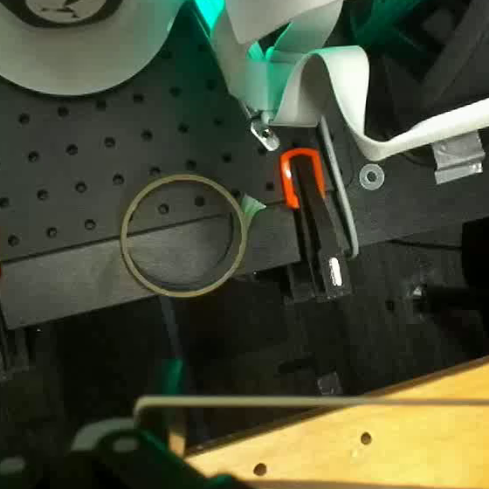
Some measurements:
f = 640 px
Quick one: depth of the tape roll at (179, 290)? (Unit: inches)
17.4
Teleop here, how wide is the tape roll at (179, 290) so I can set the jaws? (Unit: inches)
3.4
